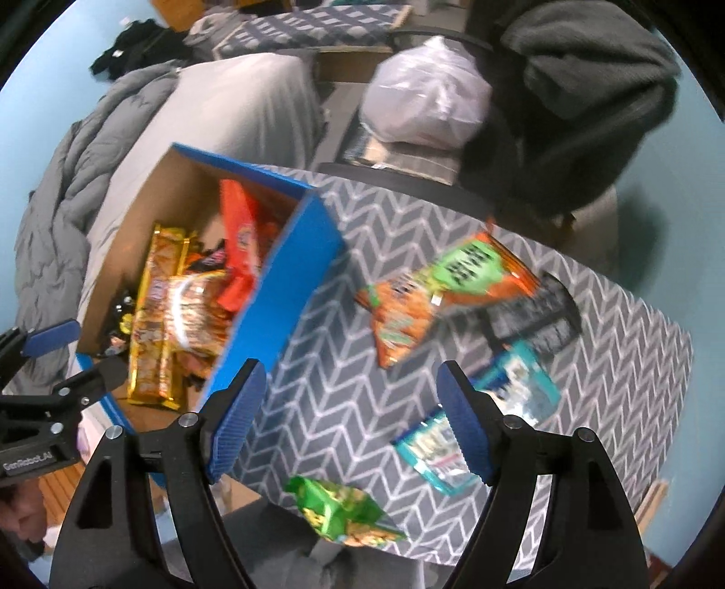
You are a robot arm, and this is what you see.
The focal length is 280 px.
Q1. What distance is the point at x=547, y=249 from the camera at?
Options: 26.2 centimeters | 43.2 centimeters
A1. 26.2 centimeters

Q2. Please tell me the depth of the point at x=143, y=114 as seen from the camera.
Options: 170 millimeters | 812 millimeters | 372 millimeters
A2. 812 millimeters

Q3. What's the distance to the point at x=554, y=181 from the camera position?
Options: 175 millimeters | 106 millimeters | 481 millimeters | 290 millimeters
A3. 290 millimeters

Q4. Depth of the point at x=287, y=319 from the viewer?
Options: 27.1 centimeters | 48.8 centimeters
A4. 27.1 centimeters

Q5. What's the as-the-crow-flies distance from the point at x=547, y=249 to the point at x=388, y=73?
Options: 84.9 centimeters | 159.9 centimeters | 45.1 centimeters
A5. 45.1 centimeters

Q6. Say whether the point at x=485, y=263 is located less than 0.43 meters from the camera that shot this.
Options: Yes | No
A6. Yes

